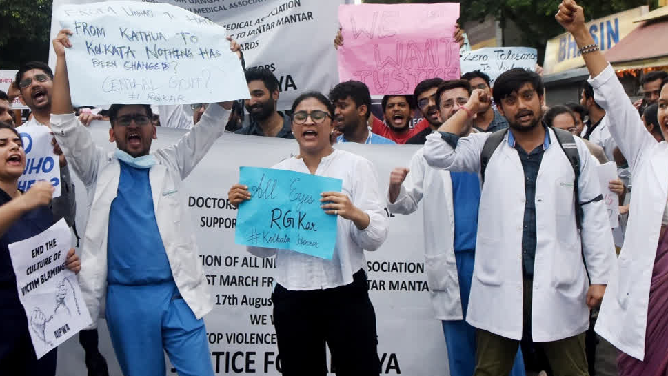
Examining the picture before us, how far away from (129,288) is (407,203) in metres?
1.49

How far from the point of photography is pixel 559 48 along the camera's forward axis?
67.8 feet

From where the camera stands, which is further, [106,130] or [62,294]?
[106,130]

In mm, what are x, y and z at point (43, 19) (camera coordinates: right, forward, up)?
(-9486, 24919, 5502)

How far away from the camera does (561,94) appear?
21.6m

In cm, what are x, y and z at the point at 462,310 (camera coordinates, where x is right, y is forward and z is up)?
(73, 427, -69)

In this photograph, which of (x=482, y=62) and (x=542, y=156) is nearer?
(x=542, y=156)

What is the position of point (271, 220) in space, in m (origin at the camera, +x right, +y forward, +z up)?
(-0.30, 3.64, -0.16)

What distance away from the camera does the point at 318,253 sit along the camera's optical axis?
11.5 ft

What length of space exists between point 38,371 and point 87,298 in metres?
0.42

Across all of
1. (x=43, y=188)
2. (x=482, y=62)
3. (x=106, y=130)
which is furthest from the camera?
(x=482, y=62)

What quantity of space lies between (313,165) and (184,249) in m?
0.77

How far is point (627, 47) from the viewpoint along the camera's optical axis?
15.5 m

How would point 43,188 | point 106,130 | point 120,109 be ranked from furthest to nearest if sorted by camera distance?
point 106,130 → point 120,109 → point 43,188

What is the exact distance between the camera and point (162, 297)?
373 cm

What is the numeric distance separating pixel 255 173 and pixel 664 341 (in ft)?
6.51

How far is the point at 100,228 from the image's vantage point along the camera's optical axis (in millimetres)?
3749

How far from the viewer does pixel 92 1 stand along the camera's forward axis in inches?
208

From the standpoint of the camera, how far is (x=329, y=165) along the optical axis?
375 centimetres

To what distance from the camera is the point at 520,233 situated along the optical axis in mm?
3603

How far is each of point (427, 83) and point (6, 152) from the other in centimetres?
274

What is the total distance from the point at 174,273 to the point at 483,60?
16.1 ft

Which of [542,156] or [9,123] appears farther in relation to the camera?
[9,123]
